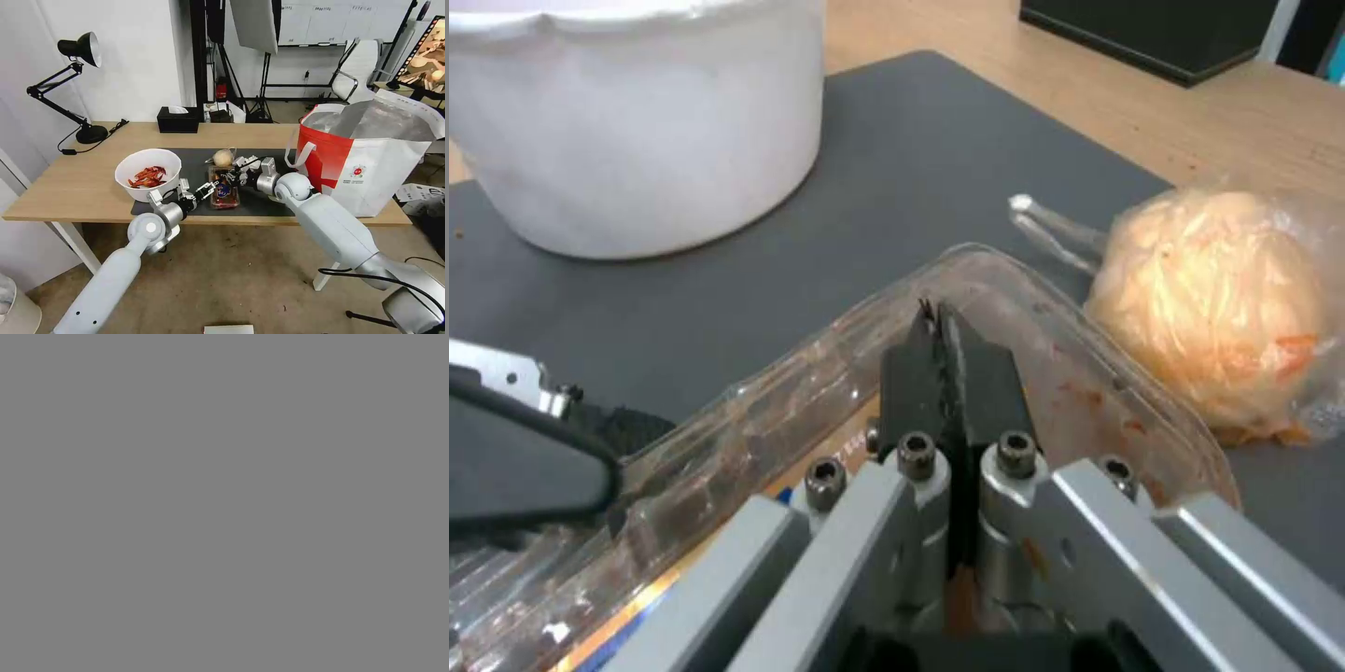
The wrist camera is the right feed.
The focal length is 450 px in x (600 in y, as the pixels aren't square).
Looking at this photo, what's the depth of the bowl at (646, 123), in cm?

19.5 centimeters

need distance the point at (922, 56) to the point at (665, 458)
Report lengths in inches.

13.7 inches

